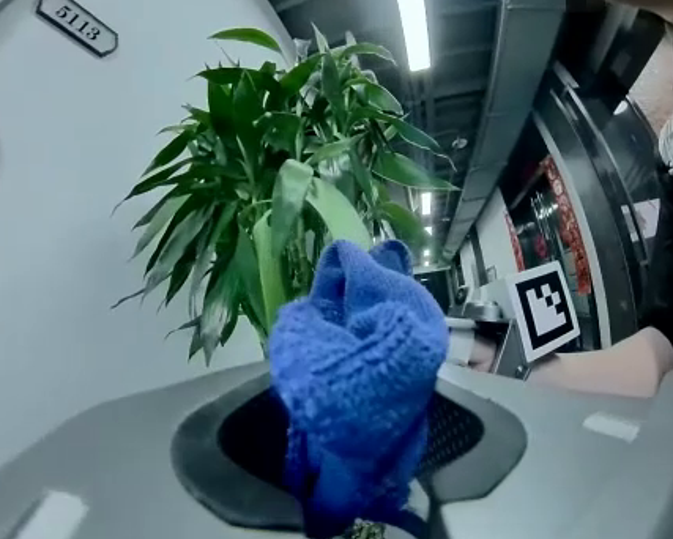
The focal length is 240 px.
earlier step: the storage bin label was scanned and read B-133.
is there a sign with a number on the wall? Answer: yes, there's a small number sign on the wall at the upper left.
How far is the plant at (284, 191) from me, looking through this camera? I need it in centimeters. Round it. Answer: 22
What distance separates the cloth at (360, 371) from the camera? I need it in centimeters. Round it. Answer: 7
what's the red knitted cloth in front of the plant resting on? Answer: the cloth is actually blue, not red, and it's bunched up over the dark part of the gripper.
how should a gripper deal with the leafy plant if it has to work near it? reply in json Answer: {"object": "leafy plant", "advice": "move slowly and avoid snagging or bending the leaves", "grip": "don't pull on the leaves"}
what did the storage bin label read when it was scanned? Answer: it read B-133
